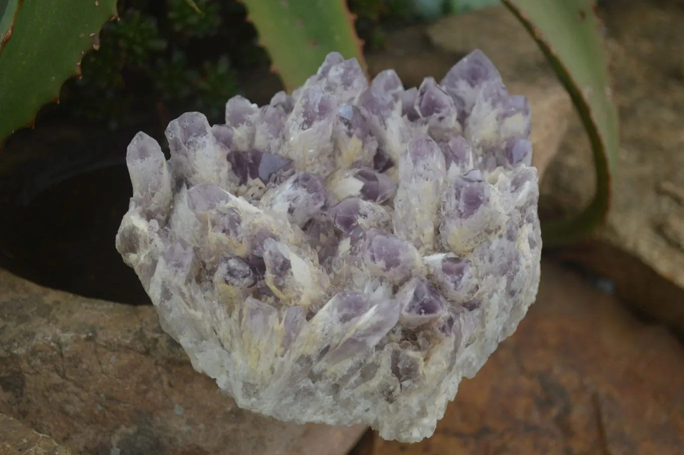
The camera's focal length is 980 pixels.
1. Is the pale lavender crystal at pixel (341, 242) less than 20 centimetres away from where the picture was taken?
no
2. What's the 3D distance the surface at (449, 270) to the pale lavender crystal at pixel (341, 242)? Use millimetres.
about 39 millimetres
